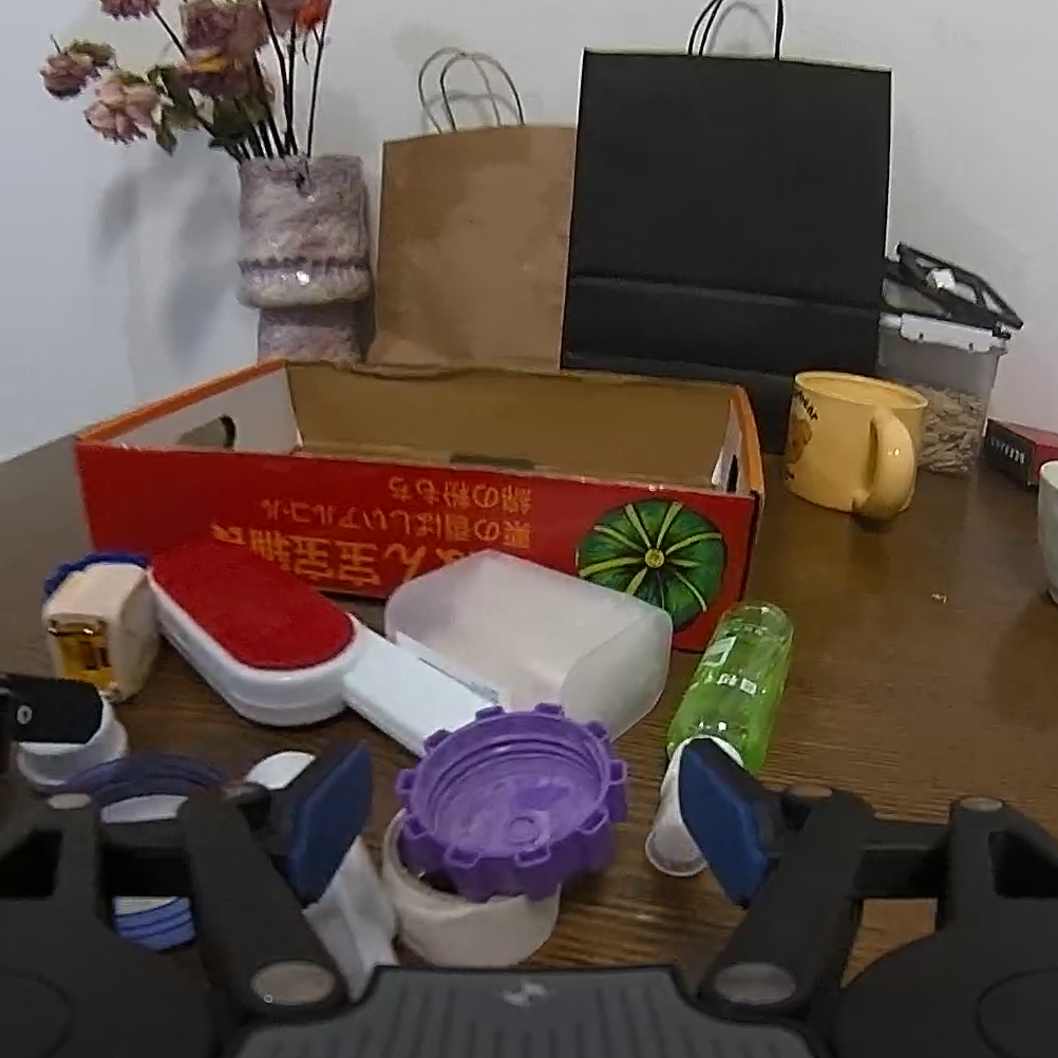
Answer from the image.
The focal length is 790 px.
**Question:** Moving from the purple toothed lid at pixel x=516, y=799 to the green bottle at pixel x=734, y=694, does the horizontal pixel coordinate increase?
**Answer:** yes

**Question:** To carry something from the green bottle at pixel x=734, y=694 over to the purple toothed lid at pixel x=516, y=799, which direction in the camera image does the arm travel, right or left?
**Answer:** left

